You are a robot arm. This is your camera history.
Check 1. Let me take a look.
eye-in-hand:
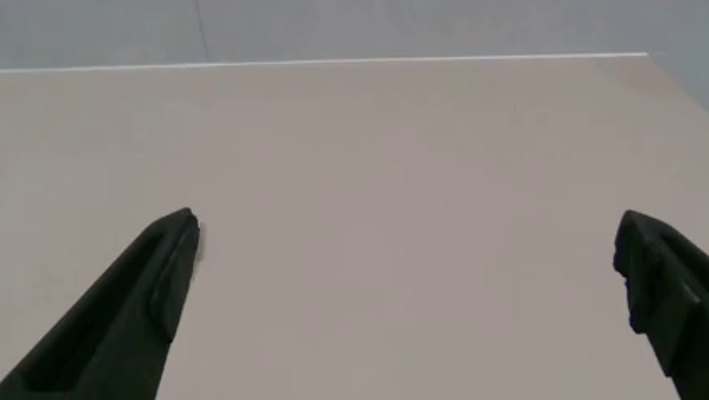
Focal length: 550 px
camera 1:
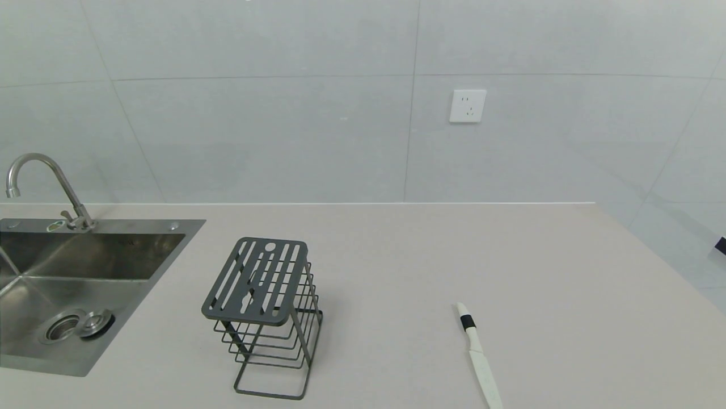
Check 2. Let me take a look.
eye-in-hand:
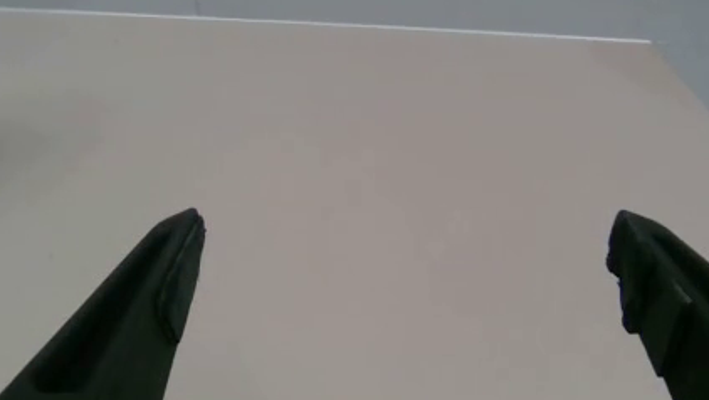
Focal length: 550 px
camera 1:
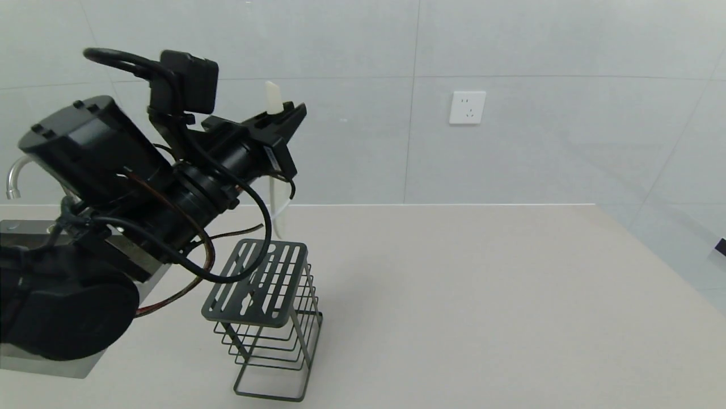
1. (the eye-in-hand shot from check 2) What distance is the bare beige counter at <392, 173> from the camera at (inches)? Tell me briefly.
Looks like 18.8 inches.
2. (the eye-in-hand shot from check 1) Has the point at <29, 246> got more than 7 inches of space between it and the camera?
Yep.
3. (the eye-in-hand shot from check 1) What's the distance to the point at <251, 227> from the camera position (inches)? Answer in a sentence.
The depth is 18.5 inches.
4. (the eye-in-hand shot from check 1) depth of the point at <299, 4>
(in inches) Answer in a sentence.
I'd say 30.1 inches.
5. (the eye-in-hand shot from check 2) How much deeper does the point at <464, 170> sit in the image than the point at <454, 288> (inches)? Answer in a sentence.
The point at <464, 170> sits 3.9 inches further back.
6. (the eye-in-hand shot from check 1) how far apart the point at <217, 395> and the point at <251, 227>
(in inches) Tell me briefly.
Best guess: 6.4 inches.
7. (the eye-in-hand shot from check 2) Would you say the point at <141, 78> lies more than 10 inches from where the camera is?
Yep.
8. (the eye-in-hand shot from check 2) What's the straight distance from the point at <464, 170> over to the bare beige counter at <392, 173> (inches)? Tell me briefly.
Straight line: 2.6 inches.
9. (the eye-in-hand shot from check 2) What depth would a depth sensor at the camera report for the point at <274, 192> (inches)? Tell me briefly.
Roughly 17.9 inches from the viewpoint.
